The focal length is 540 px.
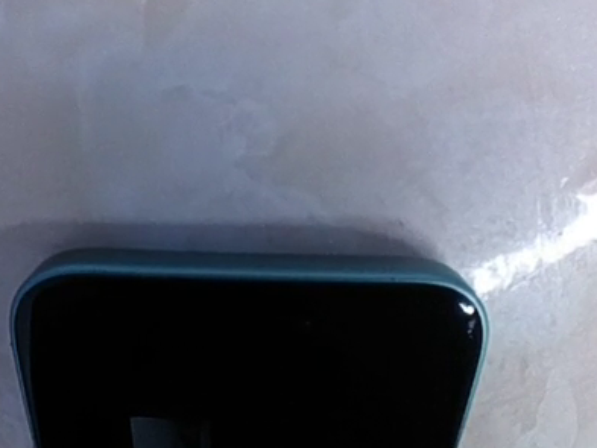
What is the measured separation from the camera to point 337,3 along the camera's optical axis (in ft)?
0.230

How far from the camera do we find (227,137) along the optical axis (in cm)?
7.4

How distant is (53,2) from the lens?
0.065 m

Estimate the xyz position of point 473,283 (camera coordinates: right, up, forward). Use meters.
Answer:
(0.029, -0.010, 0.086)

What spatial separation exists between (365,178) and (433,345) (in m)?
0.026

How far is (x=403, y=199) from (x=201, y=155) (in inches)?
1.20

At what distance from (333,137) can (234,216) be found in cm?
1.8

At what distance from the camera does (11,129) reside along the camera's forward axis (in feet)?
0.229

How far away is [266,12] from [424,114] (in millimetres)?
27

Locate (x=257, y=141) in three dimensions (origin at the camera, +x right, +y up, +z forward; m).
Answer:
(-0.006, 0.012, 0.075)

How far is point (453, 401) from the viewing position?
0.079 meters

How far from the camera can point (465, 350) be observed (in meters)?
0.075

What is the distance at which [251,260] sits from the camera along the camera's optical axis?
0.074m

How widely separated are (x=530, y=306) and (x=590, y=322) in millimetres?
16

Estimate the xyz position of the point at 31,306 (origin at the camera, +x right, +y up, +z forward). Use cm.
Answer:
(-3.7, -1.1, 6.7)

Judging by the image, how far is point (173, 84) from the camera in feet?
0.233

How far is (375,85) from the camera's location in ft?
0.244

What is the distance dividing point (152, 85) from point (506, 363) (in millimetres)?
77

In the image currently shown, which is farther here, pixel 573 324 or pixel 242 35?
pixel 573 324
